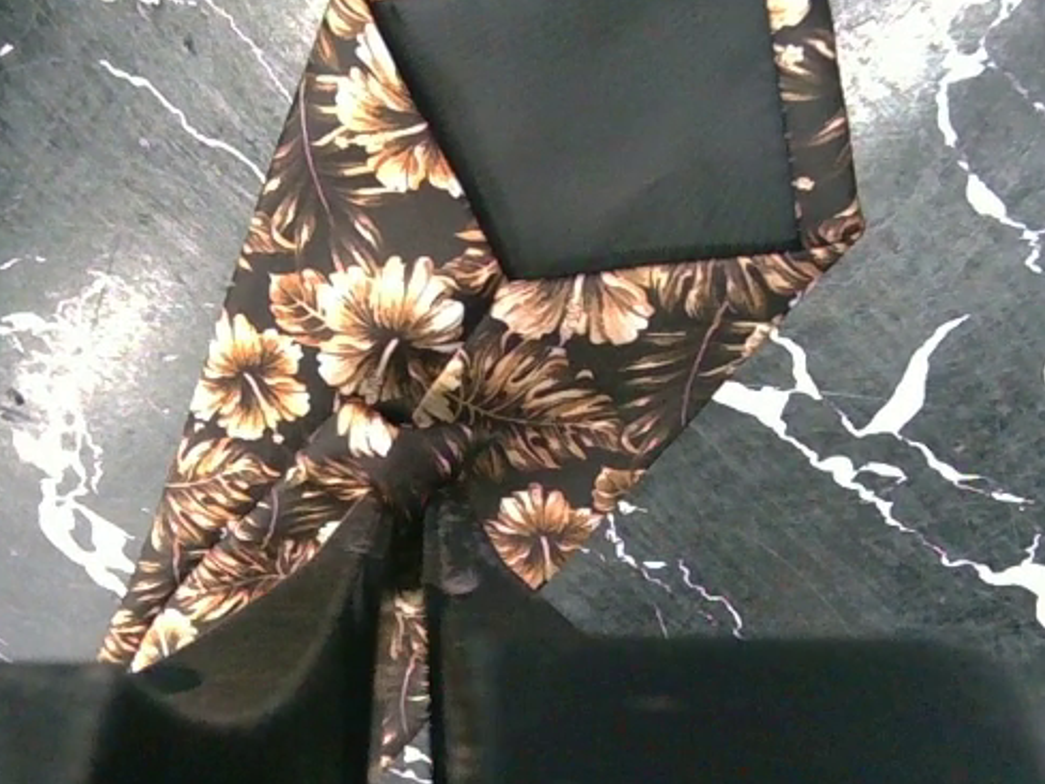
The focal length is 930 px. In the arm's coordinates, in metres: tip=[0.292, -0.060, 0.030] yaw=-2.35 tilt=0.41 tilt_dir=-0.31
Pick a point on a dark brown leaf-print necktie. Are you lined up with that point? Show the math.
Dark brown leaf-print necktie: pixel (539, 236)
Where the gripper would land: (411, 500)
Gap right in the picture ≈ 0.018 m
Gap up in the picture ≈ 0.044 m
Picture right, in the arm's axes = (cos(yaw), sin(yaw)) = (cos(-2.35), sin(-2.35)) = (-0.703, -0.711)
Picture up, in the arm's axes = (-sin(yaw), cos(yaw)) = (0.711, -0.703)
Move = gap right × picture right + gap up × picture up = 0.018 × (-0.703, -0.711) + 0.044 × (0.711, -0.703) = (0.019, -0.044) m
Target = tip + move = (0.292, -0.060) + (0.019, -0.044) = (0.311, -0.104) m
Distance to move = √(0.019² + (-0.044)²) = 0.048 m
Lined up (within 0.02 m)? 0.048 ≥ 0.02, so no
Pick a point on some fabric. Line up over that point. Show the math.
Fabric: pixel (407, 370)
Where the gripper would land: (411, 500)
Gap right in the picture ≈ -0.001 m
Gap up in the picture ≈ 0.021 m
Picture right, in the arm's axes = (cos(yaw), sin(yaw)) = (cos(-2.35), sin(-2.35)) = (-0.703, -0.711)
Picture up, in the arm's axes = (-sin(yaw), cos(yaw)) = (0.711, -0.703)
Move = gap right × picture right + gap up × picture up = -0.001 × (-0.703, -0.711) + 0.021 × (0.711, -0.703) = (0.016, -0.014) m
Target = tip + move = (0.292, -0.060) + (0.016, -0.014) = (0.308, -0.074) m
Distance to move = √(0.016² + (-0.014)²) = 0.021 m
Lined up before moving (within 0.02 m)? 0.021 ≥ 0.02, so no
